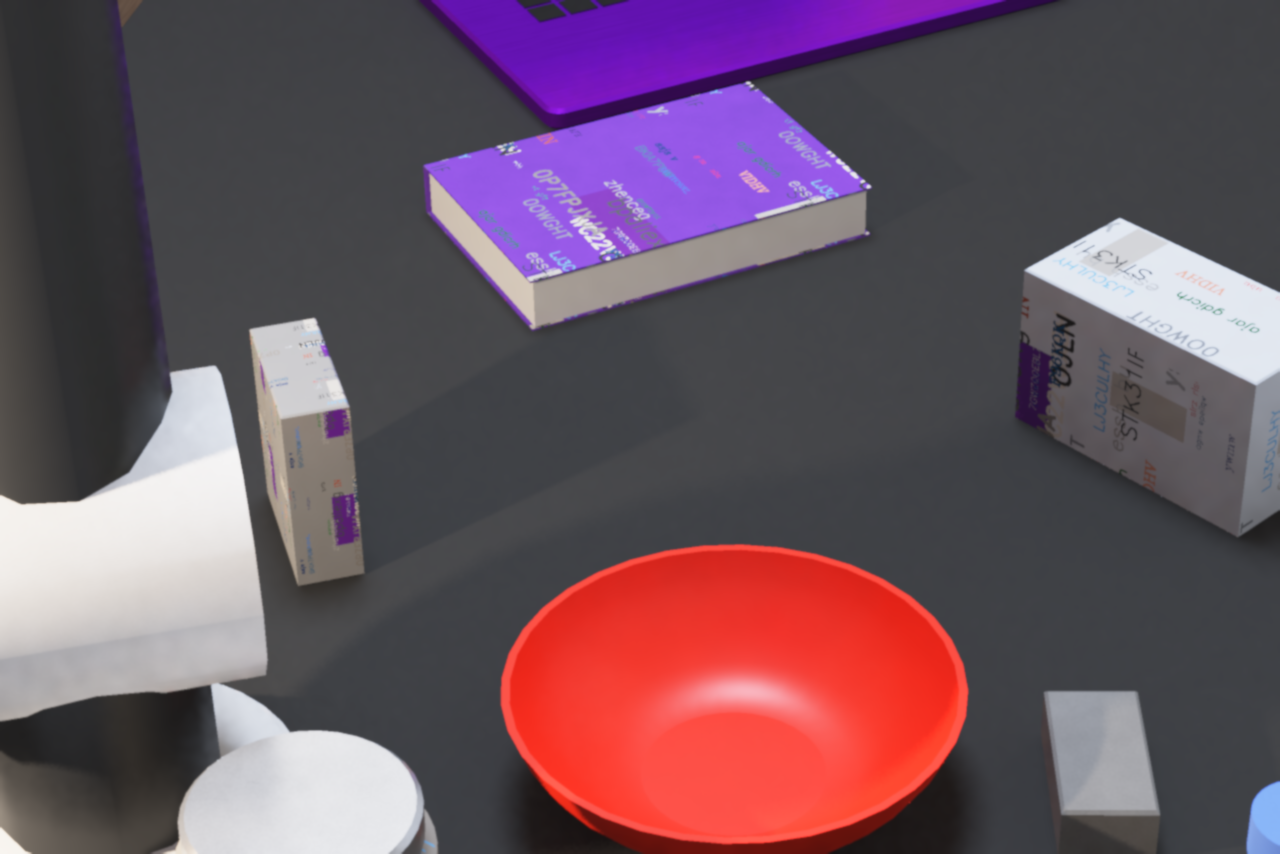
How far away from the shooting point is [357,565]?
1190 mm

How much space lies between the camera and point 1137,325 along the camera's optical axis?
3.930 feet

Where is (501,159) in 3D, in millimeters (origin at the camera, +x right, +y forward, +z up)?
(-67, 1422, 130)

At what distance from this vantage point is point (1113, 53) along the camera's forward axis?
61.40 inches

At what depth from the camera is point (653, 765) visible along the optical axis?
1.09 metres

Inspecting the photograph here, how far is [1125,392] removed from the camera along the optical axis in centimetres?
121.9

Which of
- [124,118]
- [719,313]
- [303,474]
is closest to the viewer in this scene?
[124,118]

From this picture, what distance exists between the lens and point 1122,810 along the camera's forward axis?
1.03m

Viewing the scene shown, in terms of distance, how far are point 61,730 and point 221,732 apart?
0.10m

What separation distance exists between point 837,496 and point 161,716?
0.36 m

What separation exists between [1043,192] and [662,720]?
44.4 centimetres

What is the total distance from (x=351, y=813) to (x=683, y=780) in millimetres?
188

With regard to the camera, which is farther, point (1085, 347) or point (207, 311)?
point (207, 311)

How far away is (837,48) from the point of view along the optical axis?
61.22 inches

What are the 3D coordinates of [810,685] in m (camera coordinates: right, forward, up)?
(0.065, 1.116, -0.098)

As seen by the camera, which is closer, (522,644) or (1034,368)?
(522,644)

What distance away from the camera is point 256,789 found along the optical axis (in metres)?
0.94

